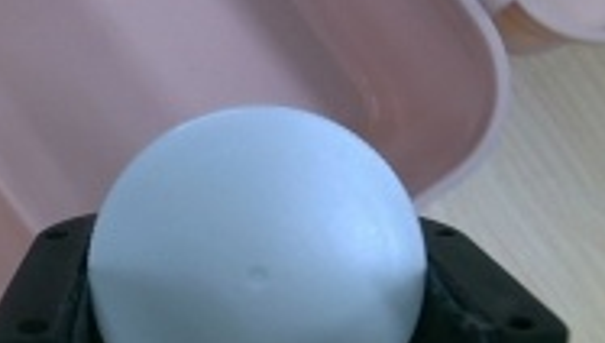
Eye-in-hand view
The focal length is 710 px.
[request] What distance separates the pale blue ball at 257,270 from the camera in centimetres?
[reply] 8.3cm.
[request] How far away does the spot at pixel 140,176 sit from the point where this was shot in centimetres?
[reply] 8.6cm from the camera.
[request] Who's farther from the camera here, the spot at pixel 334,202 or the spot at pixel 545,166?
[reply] The spot at pixel 545,166 is farther.
